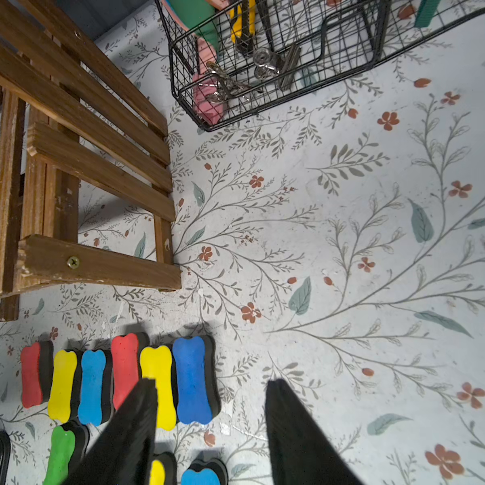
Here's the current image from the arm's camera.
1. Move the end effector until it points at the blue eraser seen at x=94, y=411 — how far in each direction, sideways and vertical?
13.1cm left, 20.3cm down
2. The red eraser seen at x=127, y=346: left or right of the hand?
Left
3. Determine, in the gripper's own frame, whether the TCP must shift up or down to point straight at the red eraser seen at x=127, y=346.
Down
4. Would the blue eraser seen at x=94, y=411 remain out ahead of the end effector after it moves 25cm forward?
No
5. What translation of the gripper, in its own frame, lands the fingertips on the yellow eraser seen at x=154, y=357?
6.2cm left, 13.9cm down, 13.5cm forward
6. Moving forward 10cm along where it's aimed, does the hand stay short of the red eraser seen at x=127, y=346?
Yes
